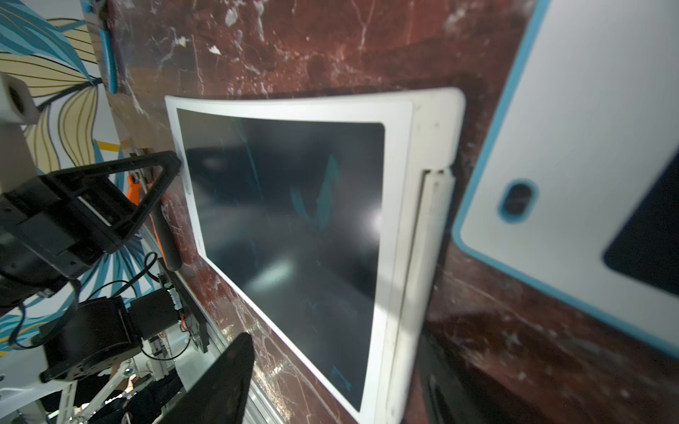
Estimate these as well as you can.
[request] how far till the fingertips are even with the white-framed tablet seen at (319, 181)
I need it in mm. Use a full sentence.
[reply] Along the gripper's pointing direction, the white-framed tablet seen at (319, 181) lies ahead of the fingertips by 39 millimetres.
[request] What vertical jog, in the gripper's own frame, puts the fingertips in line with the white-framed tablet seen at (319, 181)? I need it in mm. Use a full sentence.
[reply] The gripper's vertical error to the white-framed tablet seen at (319, 181), expressed in its own frame, is 50 millimetres up.
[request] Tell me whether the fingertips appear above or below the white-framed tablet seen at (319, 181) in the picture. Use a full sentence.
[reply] In the picture, the fingertips are below the white-framed tablet seen at (319, 181).
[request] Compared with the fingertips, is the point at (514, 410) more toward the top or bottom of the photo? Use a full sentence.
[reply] The point at (514, 410) is closer to the bottom edge than the fingertips.
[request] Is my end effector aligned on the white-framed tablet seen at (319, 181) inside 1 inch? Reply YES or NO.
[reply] NO.
